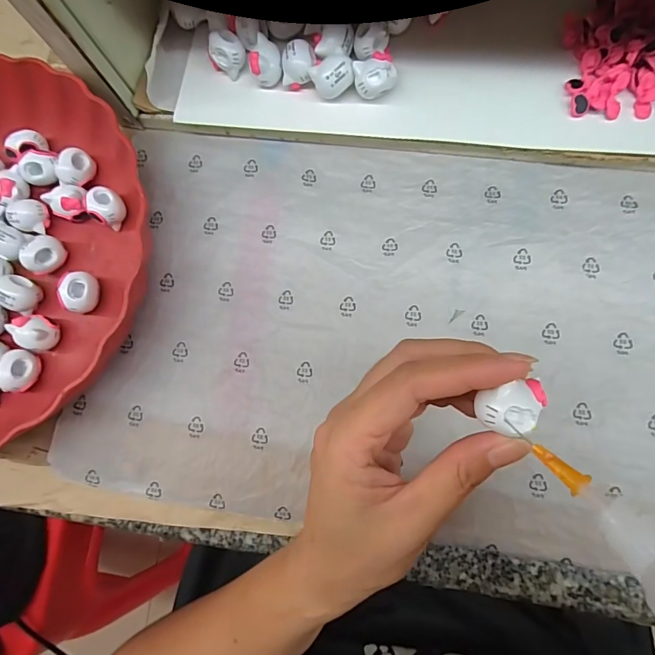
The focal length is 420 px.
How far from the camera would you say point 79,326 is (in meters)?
0.28

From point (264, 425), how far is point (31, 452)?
0.15 meters

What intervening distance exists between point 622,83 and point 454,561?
286 mm

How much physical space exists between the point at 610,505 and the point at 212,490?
218mm

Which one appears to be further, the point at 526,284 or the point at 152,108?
the point at 152,108

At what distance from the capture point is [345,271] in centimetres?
25.7

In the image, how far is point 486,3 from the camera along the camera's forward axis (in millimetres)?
266

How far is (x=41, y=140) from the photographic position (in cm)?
29.1

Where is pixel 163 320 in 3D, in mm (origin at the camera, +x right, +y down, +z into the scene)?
(-103, -5, 266)

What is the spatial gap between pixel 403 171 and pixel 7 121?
0.914 feet

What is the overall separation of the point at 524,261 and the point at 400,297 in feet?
0.25

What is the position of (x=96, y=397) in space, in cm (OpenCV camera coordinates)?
(-14.3, 4.3, 26.3)

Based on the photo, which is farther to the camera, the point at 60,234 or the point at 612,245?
the point at 60,234

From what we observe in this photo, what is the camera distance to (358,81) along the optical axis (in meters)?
0.25

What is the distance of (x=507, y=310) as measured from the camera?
0.25 m

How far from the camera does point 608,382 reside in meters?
0.23

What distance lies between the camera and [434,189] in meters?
0.27

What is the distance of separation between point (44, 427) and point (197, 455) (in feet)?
0.34

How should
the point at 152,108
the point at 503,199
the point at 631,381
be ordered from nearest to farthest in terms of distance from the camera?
the point at 631,381 → the point at 503,199 → the point at 152,108

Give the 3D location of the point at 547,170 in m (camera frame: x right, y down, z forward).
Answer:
(0.137, -0.098, 0.264)

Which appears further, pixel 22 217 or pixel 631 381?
pixel 22 217

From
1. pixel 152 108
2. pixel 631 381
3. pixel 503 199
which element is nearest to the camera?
pixel 631 381

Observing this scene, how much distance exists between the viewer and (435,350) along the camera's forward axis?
0.534ft
